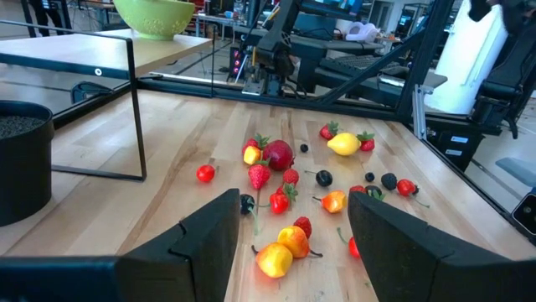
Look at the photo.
Along the direction of approach, how far does the fruits located at (276, 201) lie ahead of the tips? (in mm) Tell me briefly.
Still 215 mm.

How far sideways must you move the gripper to be aligned with the fruits located at (276, 201)? (in mm) Tell me briefly.
Around 3 mm left.

In the wrist camera, up or down from the end effector centerline, how far is the fruits located at (276, 201)? (in mm) Tell me briefly.
A correction of 124 mm down.

